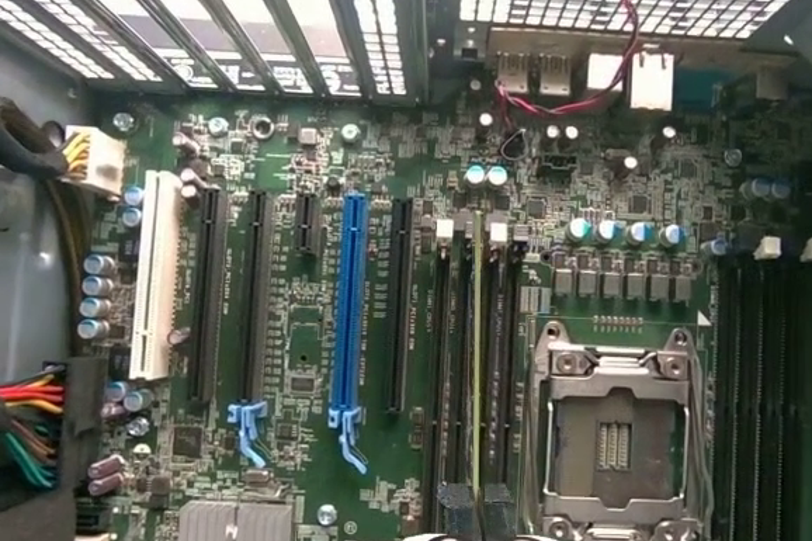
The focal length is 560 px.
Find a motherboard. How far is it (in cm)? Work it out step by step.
Position in the image: (363, 308)
Edge pixels: (110, 360), (741, 331)
Apparent span = √((741 - 110)² + (360 - 331)²) = 632 px
True span ≈ 27.6 cm
Distance = focal length × true span / apparent span = 560 × 27.6 / 632 = 24.5 cm
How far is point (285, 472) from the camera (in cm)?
23.8
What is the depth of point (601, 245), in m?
0.24
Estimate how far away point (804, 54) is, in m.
0.20
